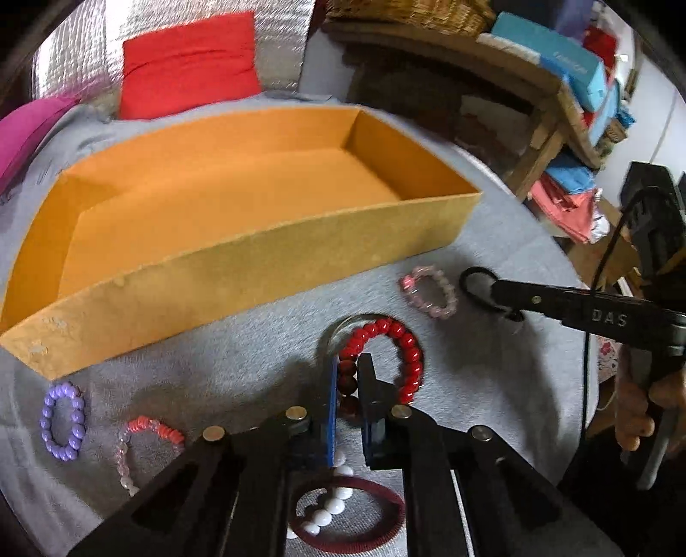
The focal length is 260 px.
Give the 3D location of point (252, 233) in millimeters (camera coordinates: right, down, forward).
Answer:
(-40, -27, 108)

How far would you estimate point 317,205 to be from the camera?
0.732ft

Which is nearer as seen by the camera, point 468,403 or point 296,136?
point 468,403

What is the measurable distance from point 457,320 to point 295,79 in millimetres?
975

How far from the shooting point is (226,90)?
470 millimetres

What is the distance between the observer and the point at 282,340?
0.147 meters

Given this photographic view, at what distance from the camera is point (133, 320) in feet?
0.339

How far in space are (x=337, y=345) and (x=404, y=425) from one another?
8.3 cm

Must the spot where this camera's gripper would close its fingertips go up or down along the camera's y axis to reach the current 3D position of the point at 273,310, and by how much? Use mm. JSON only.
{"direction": "up", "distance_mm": 25}

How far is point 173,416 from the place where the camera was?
4.22 inches

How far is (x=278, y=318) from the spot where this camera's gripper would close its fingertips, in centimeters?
4.9

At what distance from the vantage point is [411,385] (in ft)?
0.443

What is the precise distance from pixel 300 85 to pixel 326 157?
780 mm

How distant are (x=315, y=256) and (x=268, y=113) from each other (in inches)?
7.89

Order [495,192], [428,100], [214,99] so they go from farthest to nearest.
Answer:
[428,100] → [214,99] → [495,192]

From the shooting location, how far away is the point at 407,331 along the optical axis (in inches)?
6.40

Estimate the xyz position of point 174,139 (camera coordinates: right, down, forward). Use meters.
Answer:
(-0.169, -0.156, 0.189)

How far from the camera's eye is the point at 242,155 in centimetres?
24.9

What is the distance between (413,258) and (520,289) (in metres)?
0.090

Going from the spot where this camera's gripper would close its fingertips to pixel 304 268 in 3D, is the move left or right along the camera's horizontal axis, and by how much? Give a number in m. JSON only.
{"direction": "left", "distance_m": 0.021}

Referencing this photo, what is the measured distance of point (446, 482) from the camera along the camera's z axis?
0.155ft

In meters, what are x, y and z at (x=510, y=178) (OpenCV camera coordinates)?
(0.406, -0.281, 0.498)

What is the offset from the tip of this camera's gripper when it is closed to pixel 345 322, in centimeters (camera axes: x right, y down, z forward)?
(0.2, -1.8, 2.9)

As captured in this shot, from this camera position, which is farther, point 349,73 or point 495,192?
point 349,73

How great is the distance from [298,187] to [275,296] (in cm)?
13.3

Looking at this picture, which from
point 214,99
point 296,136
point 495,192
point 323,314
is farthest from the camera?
point 214,99
